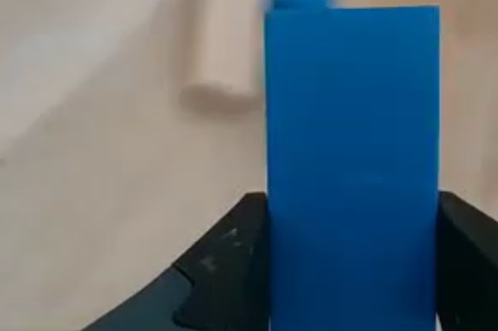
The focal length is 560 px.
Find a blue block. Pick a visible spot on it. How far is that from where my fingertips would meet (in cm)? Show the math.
Where the fingertips would meet: at (344, 226), depth ≈ 11.0 cm
Blue block: at (350, 57), depth ≈ 9.1 cm
Ahead = object depth - fingertip depth = 9.1 - 11.0 = -1.9 cm
Right of the fingertips ≈ -0.1 cm
Down from the fingertips ≈ -3.1 cm
Straight-line distance = √(ahead² + right² + down²) = √((-1.9)² + (-0.1)² + (-3.1)²) = 3.6 cm
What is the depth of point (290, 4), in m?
0.263
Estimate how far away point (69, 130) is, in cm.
20.3
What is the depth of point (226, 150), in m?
0.231
